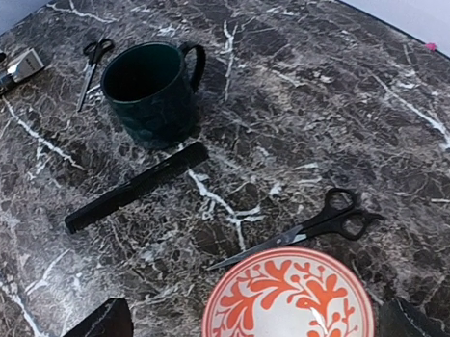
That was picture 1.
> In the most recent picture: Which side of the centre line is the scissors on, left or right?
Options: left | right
right
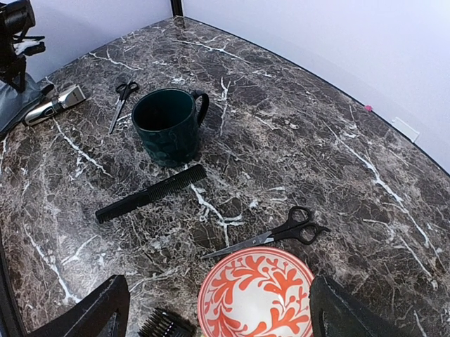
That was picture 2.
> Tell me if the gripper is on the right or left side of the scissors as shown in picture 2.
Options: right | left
left
